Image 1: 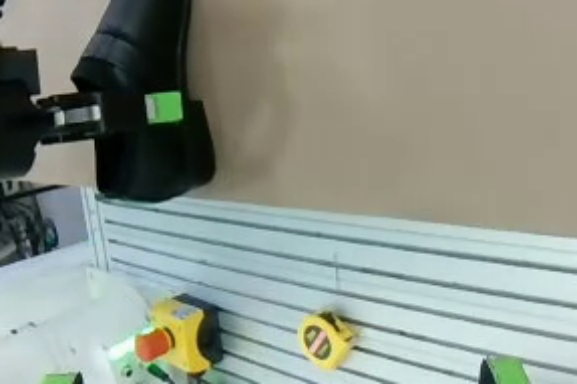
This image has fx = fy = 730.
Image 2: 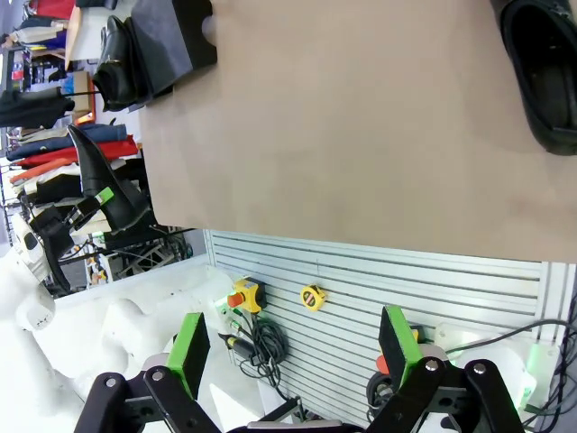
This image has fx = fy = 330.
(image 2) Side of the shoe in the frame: left.
